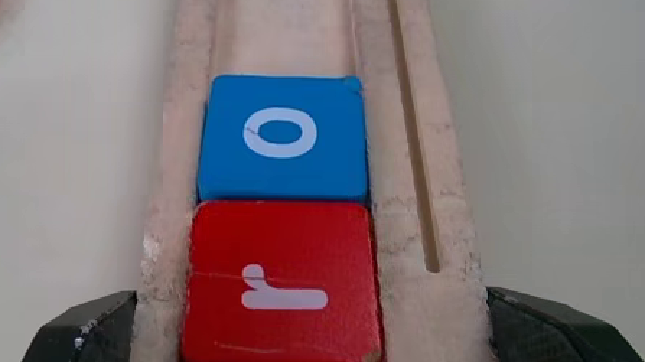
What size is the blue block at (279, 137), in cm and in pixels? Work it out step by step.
Real span ≈ 3.2 cm
Edge pixels: (204, 137), (364, 139)
Span in pixels = sqrt((364 - 204)^2 + (139 - 137)^2) = 160 px
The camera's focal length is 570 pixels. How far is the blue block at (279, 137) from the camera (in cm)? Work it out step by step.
Distance = focal length * real span / span in pixels = 570 * 3.2 / 160 = 11.4 cm
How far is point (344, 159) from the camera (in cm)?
11.1
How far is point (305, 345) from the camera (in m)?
0.092
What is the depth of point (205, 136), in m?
0.115
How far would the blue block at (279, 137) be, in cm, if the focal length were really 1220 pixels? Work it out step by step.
Distance = focal length * real span / span in pixels = 1220 * 3.2 / 160 = 24.4 cm
